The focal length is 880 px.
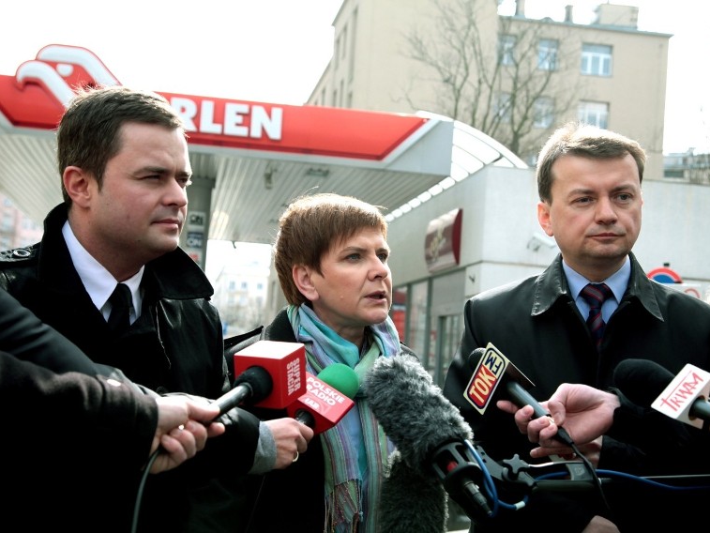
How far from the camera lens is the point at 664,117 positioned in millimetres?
38915

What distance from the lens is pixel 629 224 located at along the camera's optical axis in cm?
313

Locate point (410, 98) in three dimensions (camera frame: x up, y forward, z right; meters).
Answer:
(6.77, 35.55, 2.22)

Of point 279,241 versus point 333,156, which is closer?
point 279,241

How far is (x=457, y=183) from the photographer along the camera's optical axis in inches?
643

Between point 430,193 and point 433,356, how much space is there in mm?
3329

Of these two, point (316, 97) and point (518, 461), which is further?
point (316, 97)

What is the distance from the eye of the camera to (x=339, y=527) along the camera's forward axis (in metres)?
2.97

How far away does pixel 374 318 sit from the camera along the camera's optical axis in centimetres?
324

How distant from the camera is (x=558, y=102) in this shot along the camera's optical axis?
113 ft

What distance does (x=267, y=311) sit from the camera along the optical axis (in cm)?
3822

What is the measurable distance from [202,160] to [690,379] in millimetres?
13001

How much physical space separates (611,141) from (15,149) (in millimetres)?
12868

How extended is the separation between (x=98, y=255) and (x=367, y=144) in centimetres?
1087

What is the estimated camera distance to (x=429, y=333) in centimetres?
1820

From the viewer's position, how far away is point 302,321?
331 centimetres

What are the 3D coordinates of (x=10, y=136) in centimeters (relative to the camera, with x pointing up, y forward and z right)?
(195, 1319, -518)

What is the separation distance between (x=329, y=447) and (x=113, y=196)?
1118 mm

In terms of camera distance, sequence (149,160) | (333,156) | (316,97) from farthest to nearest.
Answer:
1. (316,97)
2. (333,156)
3. (149,160)

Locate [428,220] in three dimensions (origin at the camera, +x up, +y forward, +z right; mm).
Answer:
(963, 18344, 1517)

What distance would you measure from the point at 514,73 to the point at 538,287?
2978cm

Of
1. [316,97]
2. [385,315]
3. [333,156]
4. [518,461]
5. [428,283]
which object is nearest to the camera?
[518,461]

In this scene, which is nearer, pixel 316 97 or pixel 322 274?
pixel 322 274
